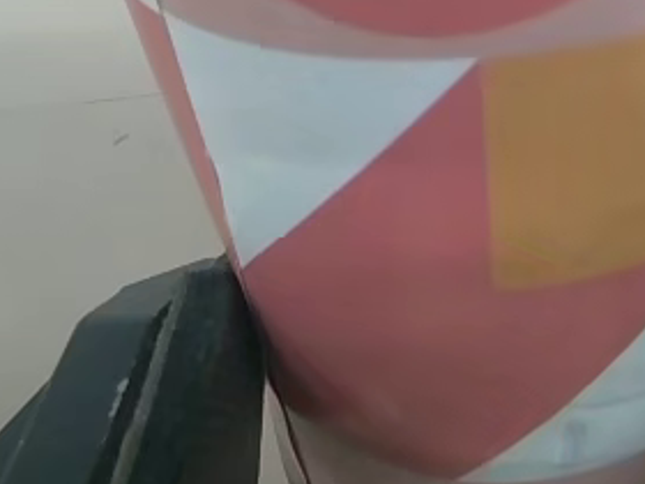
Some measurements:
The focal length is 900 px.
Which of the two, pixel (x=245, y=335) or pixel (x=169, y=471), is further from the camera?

pixel (x=245, y=335)

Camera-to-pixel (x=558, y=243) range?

63 mm

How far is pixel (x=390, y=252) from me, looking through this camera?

66 mm

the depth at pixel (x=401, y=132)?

61 mm

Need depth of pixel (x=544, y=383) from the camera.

71 mm

